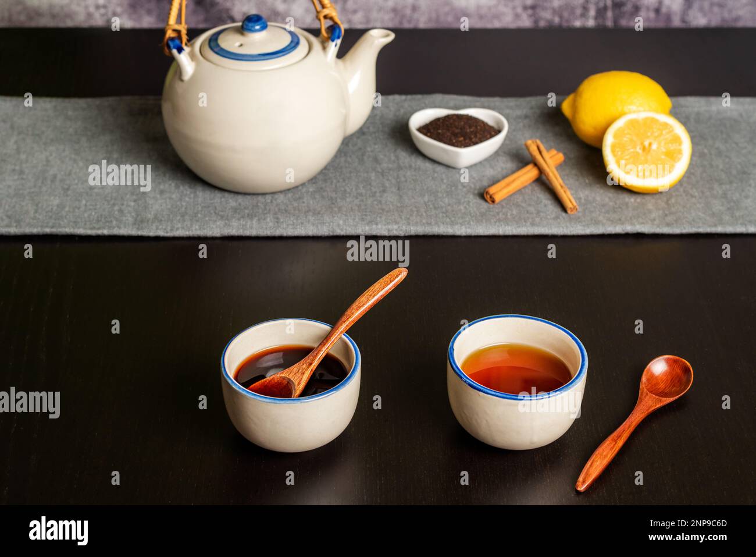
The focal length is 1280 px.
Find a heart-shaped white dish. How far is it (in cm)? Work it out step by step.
Position in the image: (457, 151)
Edge pixels: (410, 135), (504, 137)
Size in the image = √((504 − 410)² + (137 − 135)²) = 94 px
Physical size ≈ 7.7 cm
Depth = focal length × physical size / size in the image = 1280 × 7.7 / 94 = 104.9 cm
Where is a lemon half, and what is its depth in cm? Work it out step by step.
Position in the image: (646, 151)
Edge pixels: (601, 150), (690, 153)
Size in the image = √((690 − 601)² + (153 − 150)²) = 89 px
Physical size ≈ 7.0 cm
Depth = focal length × physical size / size in the image = 1280 × 7.0 / 89 = 100.7 cm
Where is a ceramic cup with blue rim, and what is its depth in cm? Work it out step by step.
Position in the image: (507, 407)
Edge pixels: (446, 365), (581, 401)
Size in the image = √((581 − 446)² + (401 − 365)²) = 140 px
Physical size ≈ 8.0 cm
Depth = focal length × physical size / size in the image = 1280 × 8.0 / 140 = 73.1 cm
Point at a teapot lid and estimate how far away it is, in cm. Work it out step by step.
Position in the image: (254, 45)
Edge pixels: (200, 46), (309, 45)
Size in the image = √((309 − 200)² + (46 − 45)²) = 109 px
Physical size ≈ 8.1 cm
Depth = focal length × physical size / size in the image = 1280 × 8.1 / 109 = 95.1 cm
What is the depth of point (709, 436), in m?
0.774
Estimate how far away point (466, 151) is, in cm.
102.1
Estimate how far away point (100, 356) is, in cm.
82.6
